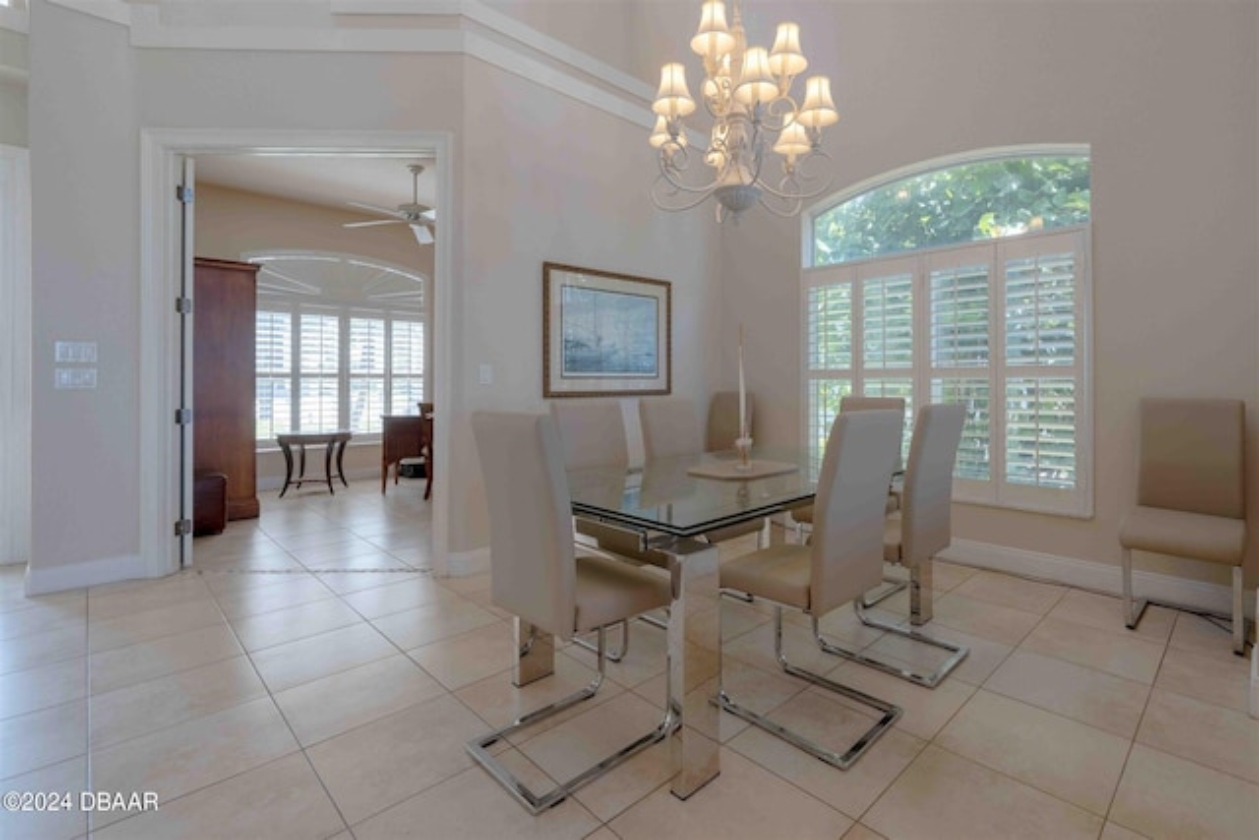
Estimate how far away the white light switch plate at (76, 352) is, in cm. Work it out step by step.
Edge pixels: (54, 352), (97, 352)
Actual span ≈ 22.7 cm
Span in the image = 97 - 54 = 43 px
Focal length ≈ 600 px
Distance from the camera = focal length × actual span / span in the image = 600 × 22.7 / 43 = 316.7 cm
